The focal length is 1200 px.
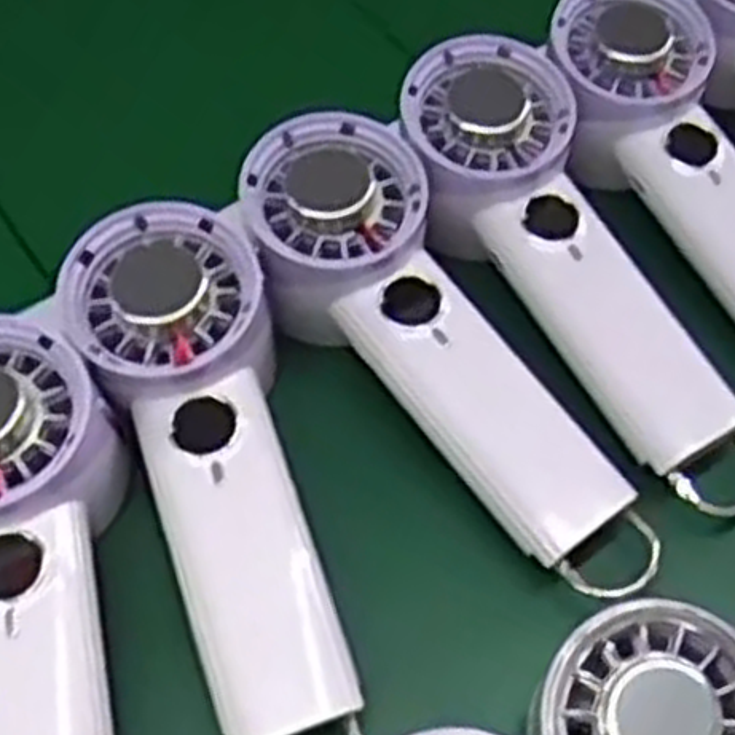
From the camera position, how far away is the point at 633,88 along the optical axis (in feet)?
1.450

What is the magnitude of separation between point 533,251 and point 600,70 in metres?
0.080

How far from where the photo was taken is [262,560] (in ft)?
1.216

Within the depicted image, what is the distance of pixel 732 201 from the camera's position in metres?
0.435

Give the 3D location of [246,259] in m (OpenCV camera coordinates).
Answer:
(-0.039, -0.036, 0.403)

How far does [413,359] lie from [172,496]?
8.9cm

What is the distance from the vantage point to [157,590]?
0.388m

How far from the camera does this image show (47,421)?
0.378m

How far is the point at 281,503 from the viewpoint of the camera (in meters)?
0.381

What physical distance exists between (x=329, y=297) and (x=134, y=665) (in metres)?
0.134

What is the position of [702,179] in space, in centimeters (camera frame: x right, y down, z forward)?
(12.6, -7.1, 43.8)

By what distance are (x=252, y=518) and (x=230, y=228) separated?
0.318 feet

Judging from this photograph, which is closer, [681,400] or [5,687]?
[5,687]

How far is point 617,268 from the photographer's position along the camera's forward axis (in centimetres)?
42.6

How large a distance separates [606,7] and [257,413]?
0.681 feet

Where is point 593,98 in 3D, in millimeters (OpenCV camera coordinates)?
(85, -101, 438)

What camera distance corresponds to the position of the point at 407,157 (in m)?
0.422

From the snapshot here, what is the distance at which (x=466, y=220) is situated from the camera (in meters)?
0.441
